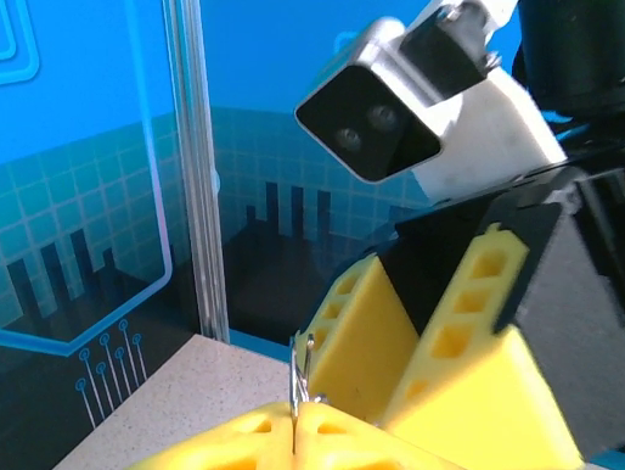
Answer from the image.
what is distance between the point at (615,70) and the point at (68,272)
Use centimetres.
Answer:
Approx. 58.8 cm.
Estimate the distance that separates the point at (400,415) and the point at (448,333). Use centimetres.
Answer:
Approx. 2.3 cm.
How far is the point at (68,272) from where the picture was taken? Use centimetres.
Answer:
Approx. 57.7 cm.
